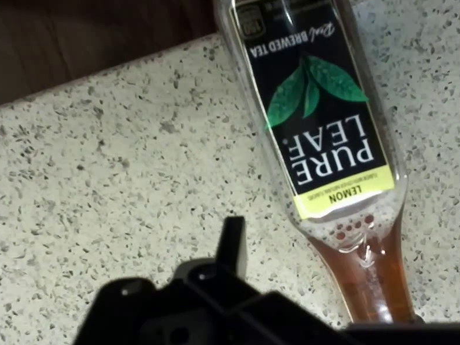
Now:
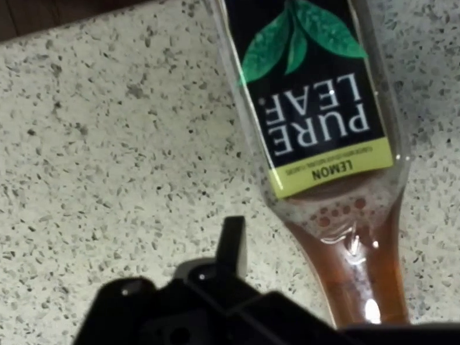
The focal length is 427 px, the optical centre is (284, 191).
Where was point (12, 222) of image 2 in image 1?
[69, 246]
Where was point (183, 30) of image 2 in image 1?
[205, 72]
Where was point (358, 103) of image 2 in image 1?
[364, 138]
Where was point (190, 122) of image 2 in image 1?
[216, 151]
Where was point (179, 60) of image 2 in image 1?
[203, 98]
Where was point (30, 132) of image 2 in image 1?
[79, 167]
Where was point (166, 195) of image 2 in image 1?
[199, 215]
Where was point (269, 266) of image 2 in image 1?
[290, 271]
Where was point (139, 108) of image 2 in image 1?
[172, 142]
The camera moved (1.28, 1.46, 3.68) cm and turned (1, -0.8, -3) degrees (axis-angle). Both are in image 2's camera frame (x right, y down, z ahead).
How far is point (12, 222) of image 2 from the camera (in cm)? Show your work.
Match in image 1: (69, 246)
Lens distortion: small
Without the rotation = (69, 246) rotated by (-1, 0.8, 3) degrees = (73, 242)
Shift in x = 73 − 12 = 61 px
Pixels from centre = 73 − 284 = -211 px
Depth = (focal length × move right − pixels from centre × move ahead) / shift = (427 × 1.28 − (-211) × 3.68) / 61 = (546.56 − (-776.48)) / 61 = 1323.04 / 61 = 21.7 cm
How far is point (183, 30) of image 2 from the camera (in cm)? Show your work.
Match in image 1: (205, 72)
Lens distortion: small
Without the rotation = (205, 72) rotated by (-1, 0.8, 3) degrees = (218, 76)
Shift in y = 76 − 30 = 46 px
Pixels from centre = 76 − 191 = -115 px
Depth = (focal length × move down − pixels from centre × move ahead) / shift = (427 × 1.46 − (-115) × 3.68) / 46 = (623.42 − (-423.2)) / 46 = 1046.62 / 46 = 22.8 cm
